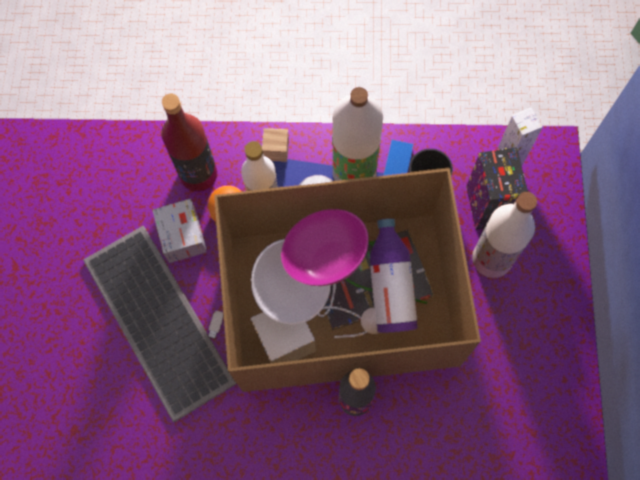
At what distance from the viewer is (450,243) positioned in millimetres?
1457

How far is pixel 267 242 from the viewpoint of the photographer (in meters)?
1.600

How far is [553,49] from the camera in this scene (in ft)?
8.208

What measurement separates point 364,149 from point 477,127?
335mm

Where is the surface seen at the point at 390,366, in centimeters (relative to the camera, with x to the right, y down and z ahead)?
(12.2, 21.8, 143.4)

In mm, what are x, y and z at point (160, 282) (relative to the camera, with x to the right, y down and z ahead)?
(-300, 80, 1566)

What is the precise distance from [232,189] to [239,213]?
0.335 ft

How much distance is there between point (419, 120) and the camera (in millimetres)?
2432

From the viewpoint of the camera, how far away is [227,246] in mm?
1491

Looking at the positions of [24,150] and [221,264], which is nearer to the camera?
[221,264]

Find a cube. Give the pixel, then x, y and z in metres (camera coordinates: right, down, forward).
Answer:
(275, 144), at (-0.086, -0.186, 1.617)

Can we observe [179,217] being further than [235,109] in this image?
No

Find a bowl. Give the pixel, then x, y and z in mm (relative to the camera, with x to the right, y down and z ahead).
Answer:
[284,290], at (-62, 88, 1452)

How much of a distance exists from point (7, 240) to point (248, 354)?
0.525 meters

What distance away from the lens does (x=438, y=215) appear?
154.9 centimetres

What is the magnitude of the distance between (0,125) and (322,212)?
2.389ft

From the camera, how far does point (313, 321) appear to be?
5.082 feet

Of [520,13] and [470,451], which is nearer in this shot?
[470,451]

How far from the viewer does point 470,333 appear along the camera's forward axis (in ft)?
4.488
